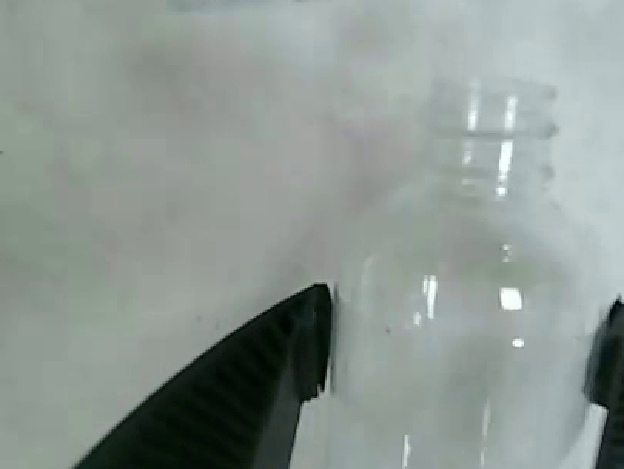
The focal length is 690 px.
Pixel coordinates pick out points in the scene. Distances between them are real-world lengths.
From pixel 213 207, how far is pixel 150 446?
5.5 centimetres

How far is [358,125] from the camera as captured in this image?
0.13 m

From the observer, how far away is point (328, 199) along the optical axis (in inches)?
5.37

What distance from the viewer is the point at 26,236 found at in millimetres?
147

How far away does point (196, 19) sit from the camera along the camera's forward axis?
0.13 m

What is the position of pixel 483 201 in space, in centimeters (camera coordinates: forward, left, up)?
(13.0, -3.3, 0.6)

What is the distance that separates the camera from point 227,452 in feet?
0.32

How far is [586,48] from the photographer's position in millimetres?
122

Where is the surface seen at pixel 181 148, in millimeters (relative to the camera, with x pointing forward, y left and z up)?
(137, 25, 17)

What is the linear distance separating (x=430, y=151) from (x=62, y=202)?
7.3cm

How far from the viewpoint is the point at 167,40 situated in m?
0.13

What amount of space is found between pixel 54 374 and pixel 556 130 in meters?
0.12

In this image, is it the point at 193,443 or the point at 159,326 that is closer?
the point at 193,443

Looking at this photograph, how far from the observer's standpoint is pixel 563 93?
125 mm

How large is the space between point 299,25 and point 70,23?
0.04 m

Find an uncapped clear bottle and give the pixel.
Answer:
(472, 239)

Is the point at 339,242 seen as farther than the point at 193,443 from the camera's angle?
Yes
